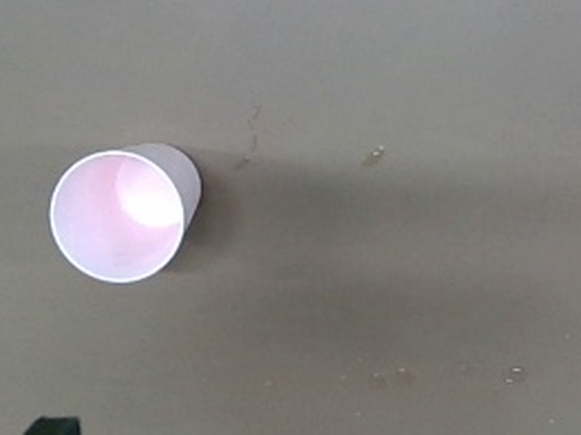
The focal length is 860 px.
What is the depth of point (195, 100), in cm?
55.7
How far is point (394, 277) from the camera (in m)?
0.57
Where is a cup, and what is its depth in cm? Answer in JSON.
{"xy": [124, 206], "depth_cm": 55.7}
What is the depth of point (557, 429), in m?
0.59
